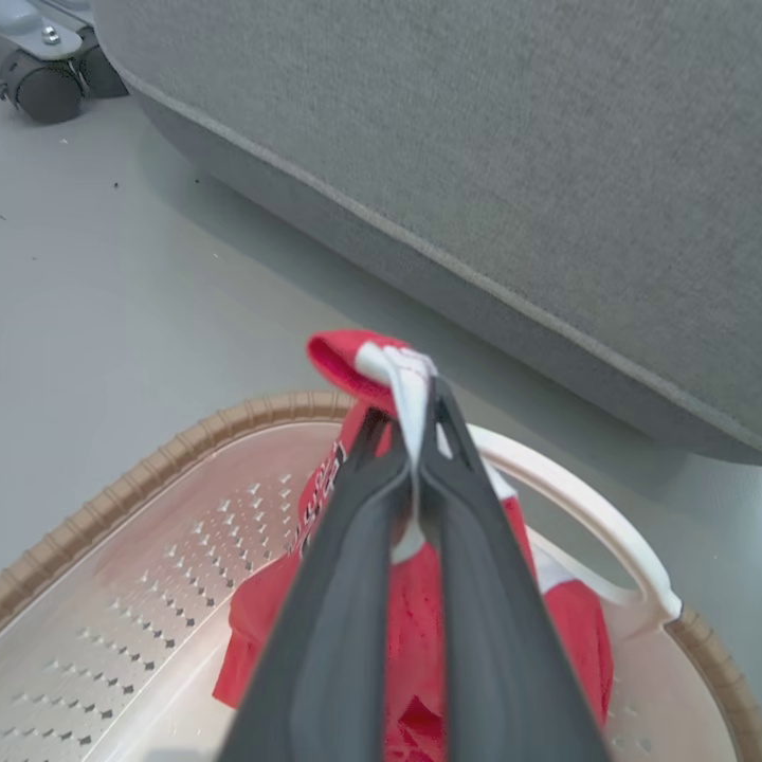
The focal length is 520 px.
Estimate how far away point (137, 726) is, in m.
0.239
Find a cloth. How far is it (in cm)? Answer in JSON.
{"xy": [578, 599], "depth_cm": 19.2}
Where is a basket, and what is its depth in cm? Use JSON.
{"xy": [65, 673], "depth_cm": 17.8}
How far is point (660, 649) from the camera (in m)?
0.186
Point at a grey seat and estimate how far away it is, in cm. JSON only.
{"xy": [723, 199], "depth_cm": 19.9}
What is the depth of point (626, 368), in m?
0.282
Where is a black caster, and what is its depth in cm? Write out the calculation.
Position in the image: (37, 83)
Endpoints: (32, 117), (47, 62)
Size in pixels = √((47 − 32)² + (117 − 62)²) = 57 px
True size ≈ 4.7 cm
Depth = focal length × true size ÷ size in pixels = 520 × 4.7 ÷ 57 = 42.9 cm
